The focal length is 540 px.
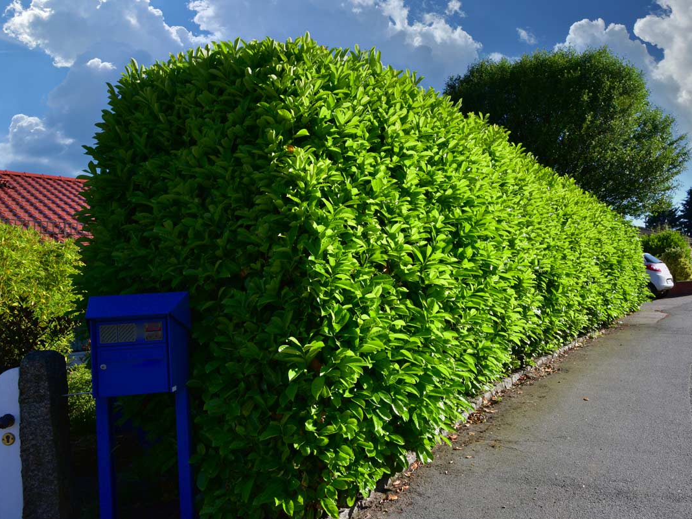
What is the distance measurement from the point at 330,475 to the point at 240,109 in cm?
243

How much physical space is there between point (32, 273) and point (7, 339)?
211 cm

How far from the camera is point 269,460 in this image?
10.9 ft

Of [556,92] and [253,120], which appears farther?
[556,92]

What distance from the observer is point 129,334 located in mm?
3249

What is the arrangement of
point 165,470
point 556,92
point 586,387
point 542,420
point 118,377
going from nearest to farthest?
point 118,377 < point 165,470 < point 542,420 < point 586,387 < point 556,92

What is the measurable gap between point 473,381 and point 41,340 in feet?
15.1

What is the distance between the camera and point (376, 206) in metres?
3.85

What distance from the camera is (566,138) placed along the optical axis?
957 inches

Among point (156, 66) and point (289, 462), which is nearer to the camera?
point (289, 462)

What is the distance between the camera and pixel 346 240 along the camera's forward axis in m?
3.51

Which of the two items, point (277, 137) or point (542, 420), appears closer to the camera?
point (277, 137)

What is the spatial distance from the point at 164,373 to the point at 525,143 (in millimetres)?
24007

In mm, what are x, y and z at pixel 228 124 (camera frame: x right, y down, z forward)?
(-789, -905, 3670)

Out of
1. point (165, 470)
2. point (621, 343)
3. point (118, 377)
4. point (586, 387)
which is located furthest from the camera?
point (621, 343)

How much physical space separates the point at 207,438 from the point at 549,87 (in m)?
24.7

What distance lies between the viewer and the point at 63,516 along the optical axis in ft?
11.5

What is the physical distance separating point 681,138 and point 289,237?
29.2 metres

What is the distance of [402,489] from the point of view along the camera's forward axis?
161 inches

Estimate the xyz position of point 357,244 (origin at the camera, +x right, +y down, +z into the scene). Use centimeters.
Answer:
(7, -10, 350)

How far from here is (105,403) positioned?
3414 millimetres

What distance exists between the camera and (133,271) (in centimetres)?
394

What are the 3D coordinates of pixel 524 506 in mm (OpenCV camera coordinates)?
(1256, 1736, 3808)
